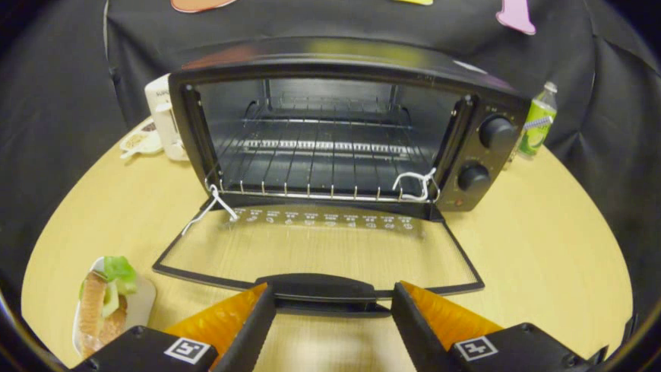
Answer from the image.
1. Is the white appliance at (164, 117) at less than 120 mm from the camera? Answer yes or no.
No
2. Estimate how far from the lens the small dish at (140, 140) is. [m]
Roughly 0.400 m.
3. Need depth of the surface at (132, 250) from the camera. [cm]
The surface at (132, 250) sits about 21.8 cm away.
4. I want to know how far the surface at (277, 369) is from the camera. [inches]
The depth is 5.7 in.
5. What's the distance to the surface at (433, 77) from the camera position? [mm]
Maybe 145 mm.
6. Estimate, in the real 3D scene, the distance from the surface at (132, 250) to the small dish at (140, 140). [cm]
Around 31.2 cm.
